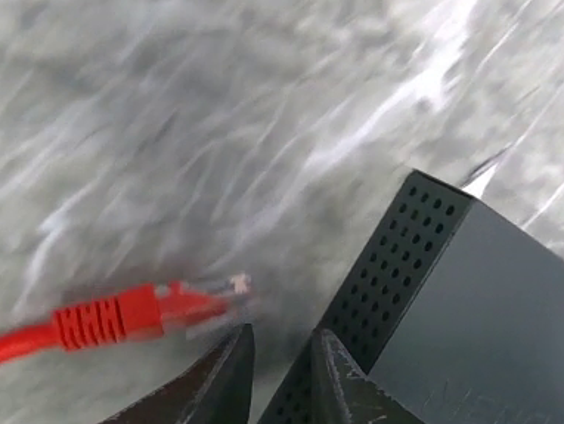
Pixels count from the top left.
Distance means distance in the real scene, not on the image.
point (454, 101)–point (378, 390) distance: 9 centimetres
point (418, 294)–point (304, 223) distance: 3 centimetres
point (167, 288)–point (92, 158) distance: 3 centimetres
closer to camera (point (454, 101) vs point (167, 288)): Point (167, 288)
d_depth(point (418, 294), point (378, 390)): 5 centimetres
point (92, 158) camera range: 12 centimetres
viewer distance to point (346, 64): 14 centimetres
